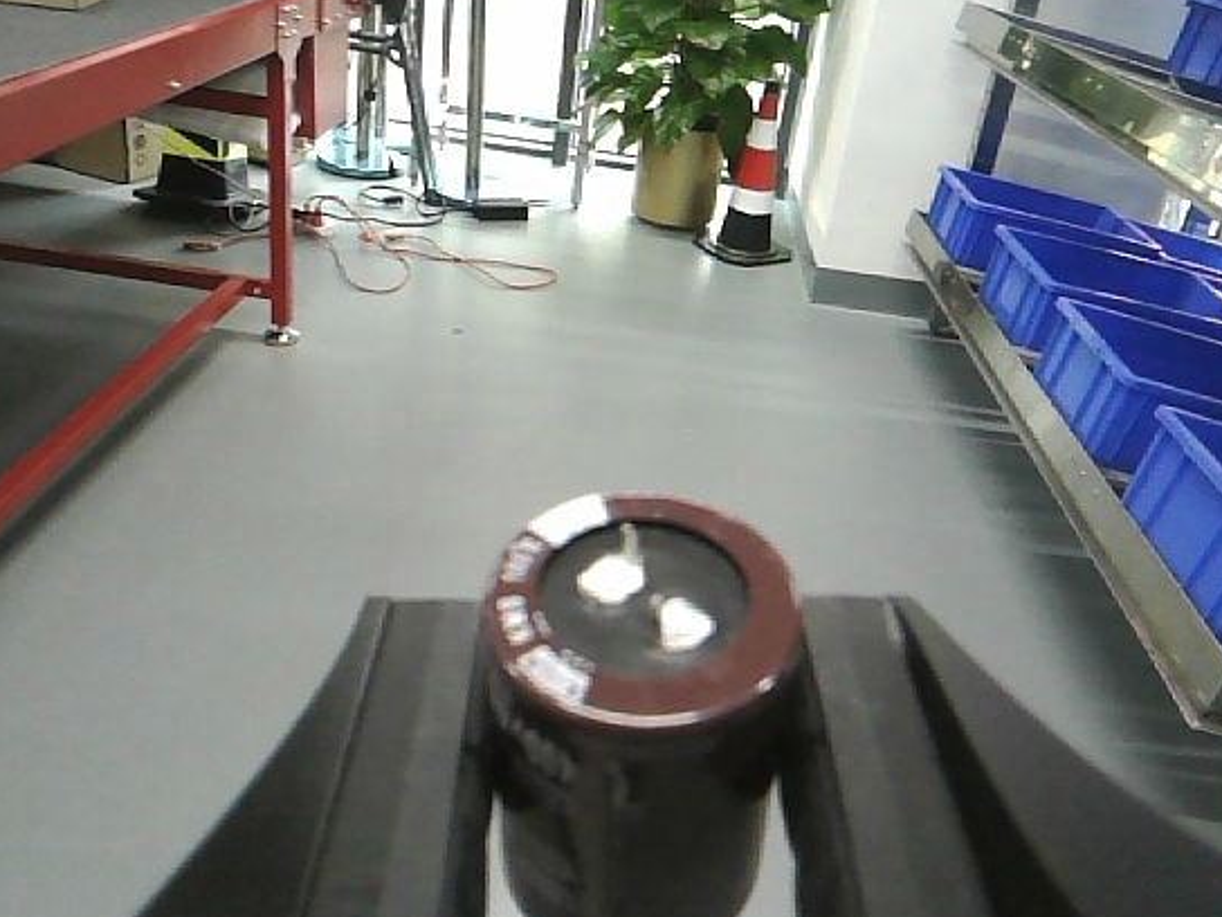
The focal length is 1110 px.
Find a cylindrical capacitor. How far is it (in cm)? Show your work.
Location: (645, 623)
Edge pixels: (497, 722), (782, 722)
Span in pixels = 782 - 497 = 285 px
True span ≈ 2.5 cm
Distance = focal length * true span / span in pixels = 1110 * 2.5 / 285 = 9.7 cm
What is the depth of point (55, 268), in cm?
267.9
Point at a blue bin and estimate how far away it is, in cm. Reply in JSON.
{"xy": [1218, 495], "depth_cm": 141.6}
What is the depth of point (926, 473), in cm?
230.5
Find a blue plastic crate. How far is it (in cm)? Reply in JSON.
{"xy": [1110, 367], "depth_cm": 172.0}
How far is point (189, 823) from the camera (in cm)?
134.7
